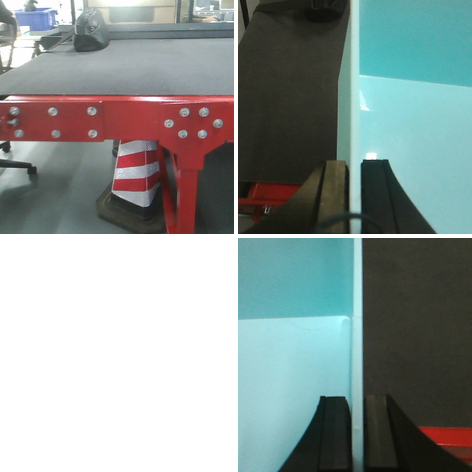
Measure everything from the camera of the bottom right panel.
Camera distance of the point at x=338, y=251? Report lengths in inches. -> 7.1
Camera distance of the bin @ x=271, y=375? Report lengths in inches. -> 8.4
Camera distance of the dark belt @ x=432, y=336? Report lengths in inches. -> 19.8
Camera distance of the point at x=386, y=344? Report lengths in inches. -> 19.4
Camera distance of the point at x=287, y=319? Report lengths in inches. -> 9.5
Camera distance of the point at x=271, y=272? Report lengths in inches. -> 8.2
